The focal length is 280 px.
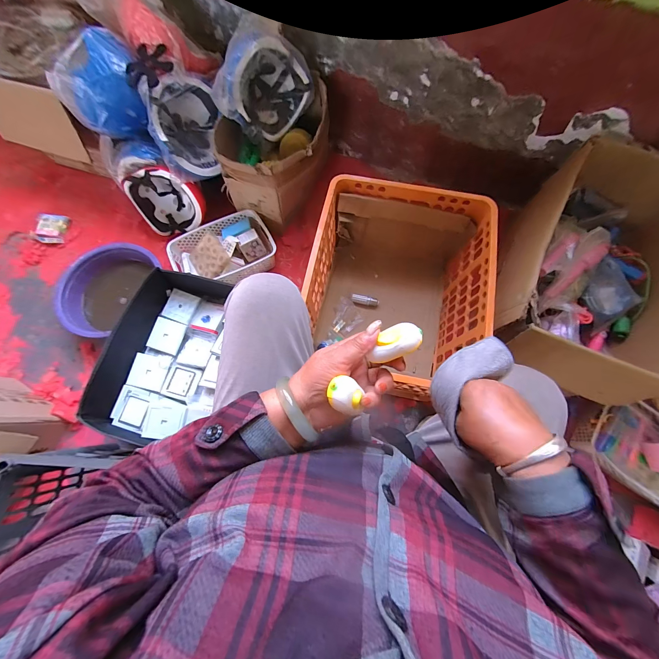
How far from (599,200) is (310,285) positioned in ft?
2.76

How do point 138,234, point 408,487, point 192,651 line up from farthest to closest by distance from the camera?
point 138,234, point 408,487, point 192,651

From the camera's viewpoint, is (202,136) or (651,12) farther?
(202,136)

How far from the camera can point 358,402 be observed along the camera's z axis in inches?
10.48

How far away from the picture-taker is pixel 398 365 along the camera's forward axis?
29.5cm

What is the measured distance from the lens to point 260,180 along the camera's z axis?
2.541 ft

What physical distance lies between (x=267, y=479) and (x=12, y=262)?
1323mm

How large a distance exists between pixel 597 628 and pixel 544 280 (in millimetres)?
682

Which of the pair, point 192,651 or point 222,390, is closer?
point 192,651

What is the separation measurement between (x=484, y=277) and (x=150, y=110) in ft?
2.98

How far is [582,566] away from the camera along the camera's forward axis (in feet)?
0.72

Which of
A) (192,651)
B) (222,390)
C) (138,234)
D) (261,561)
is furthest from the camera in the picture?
(138,234)

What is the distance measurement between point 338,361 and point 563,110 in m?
0.95

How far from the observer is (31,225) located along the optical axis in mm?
1007

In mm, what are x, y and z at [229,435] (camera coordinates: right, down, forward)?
(-93, 99, 265)

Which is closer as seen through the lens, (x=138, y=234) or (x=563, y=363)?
(x=563, y=363)

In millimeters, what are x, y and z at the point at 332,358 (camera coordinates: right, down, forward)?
(3, 29, 280)

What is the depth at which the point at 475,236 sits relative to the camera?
730 millimetres

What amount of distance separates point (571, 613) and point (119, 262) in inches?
43.87

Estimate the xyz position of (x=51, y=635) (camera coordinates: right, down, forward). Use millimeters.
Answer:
(-120, 132, 123)

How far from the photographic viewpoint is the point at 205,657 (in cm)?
13.6

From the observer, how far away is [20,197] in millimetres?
1043

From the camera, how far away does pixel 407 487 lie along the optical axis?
10.47 inches
